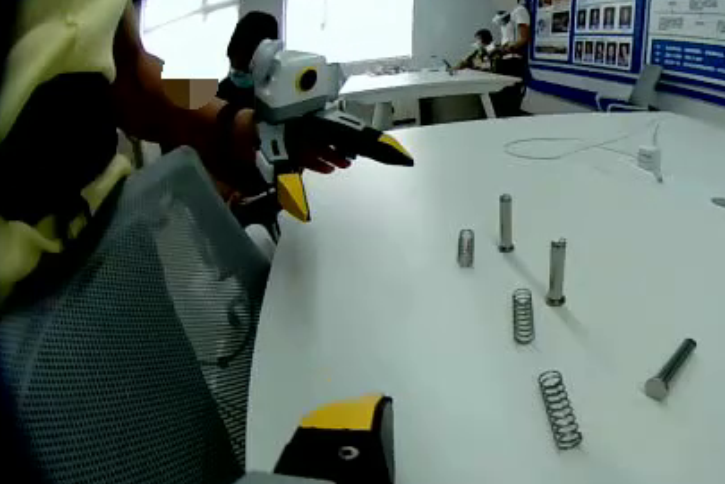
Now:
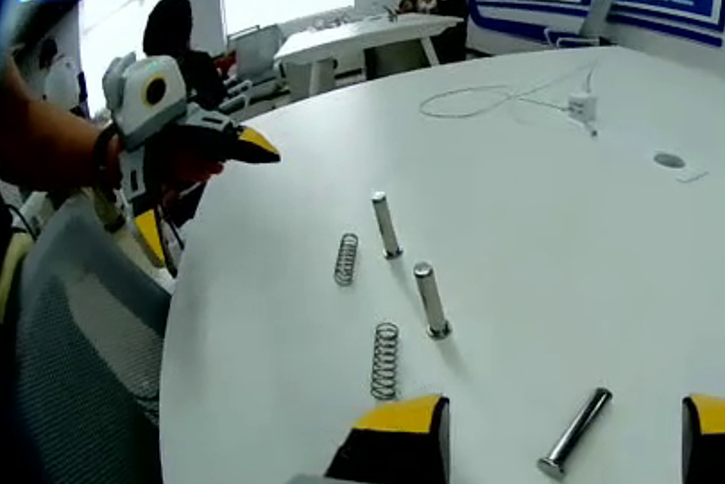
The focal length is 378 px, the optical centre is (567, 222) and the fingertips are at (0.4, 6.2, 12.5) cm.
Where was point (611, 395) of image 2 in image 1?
[696, 346]
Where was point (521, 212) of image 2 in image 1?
[610, 230]
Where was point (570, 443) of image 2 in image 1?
[670, 368]
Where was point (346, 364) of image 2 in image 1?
[474, 324]
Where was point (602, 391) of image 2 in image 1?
[690, 341]
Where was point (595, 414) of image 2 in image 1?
[686, 355]
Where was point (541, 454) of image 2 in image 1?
[648, 377]
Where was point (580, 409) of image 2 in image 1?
[675, 349]
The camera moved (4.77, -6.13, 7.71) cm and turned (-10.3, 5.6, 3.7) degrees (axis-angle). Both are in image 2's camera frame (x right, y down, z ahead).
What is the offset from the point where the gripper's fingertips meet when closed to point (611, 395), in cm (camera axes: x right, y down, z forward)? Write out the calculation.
Match in image 1: (696, 346)
Lens distortion: large, but it has little effect on this depth
Without the rotation = (696, 346) rotated by (10.3, -5.6, -3.7) degrees = (657, 265)
Parallax in y = 265 - 395 = -130 px
Pixels from centre = 265 - 222 = 43 px
Depth = (focal length * move down - pixels from centre * move ahead) / parallax = (378 * (-6.13) - 43 * 7.71) / (-130) = (-2317.14 - 331.53) / (-130) = -2648.67 / (-130) = 20.4 cm
Right of the camera ~ 2.6 cm
Down from the camera ~ 10.1 cm
From the fingertips = (right, down, depth) - fingertips = (2.6, 10.1, 20.4) - (0.4, 6.2, 12.5) = (2.2, 3.9, 7.9) cm
Between the fingers? no
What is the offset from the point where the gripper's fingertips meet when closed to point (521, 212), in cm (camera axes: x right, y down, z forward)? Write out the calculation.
Match in image 1: (610, 230)
Lens distortion: small
Without the rotation = (610, 230) rotated by (10.3, -5.6, -3.7) degrees = (571, 160)
Parallax in y = 160 - 212 = -52 px
Pixels from centre = 160 - 222 = -62 px
Depth = (focal length * move down - pixels from centre * move ahead) / parallax = (378 * (-6.13) - (-62) * 7.71) / (-52) = (-2317.14 - (-478.02)) / (-52) = -1839.12 / (-52) = 35.4 cm
Right of the camera = (x - centre x) * depth / focal length = (521 - 567) * 35.4 / 378 = -4.3 cm
Down from the camera = (y - centre y) * depth / focal length = (212 - 222) * 35.4 / 378 = -0.9 cm
From the fingertips = (right, down, depth) - fingertips = (-4.3, -0.9, 35.4) - (0.4, 6.2, 12.5) = (-4.7, -7.1, 22.9) cm
Between the fingers? no
